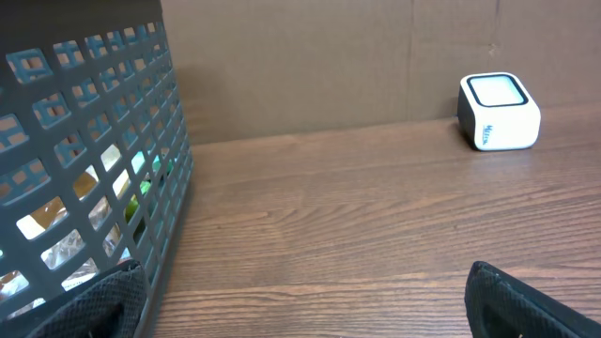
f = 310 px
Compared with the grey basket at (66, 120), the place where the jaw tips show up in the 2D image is lower.
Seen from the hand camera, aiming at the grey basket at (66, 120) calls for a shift up.
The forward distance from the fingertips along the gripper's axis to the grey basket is 9 centimetres.
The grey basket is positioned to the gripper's left.
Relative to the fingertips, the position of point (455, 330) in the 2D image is lower.
